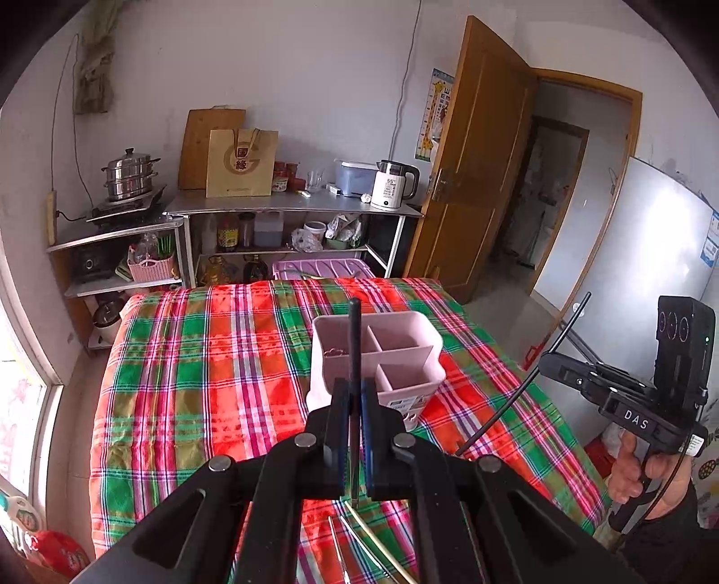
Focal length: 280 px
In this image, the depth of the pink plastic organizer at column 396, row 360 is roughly 33.1 centimeters.
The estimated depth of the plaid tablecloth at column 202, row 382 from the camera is 36.0 centimeters.
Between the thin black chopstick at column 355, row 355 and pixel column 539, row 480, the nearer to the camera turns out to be the thin black chopstick at column 355, row 355.
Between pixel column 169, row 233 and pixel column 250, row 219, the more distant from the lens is pixel column 250, row 219.
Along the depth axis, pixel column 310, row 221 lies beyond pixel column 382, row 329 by 123.1 centimeters.
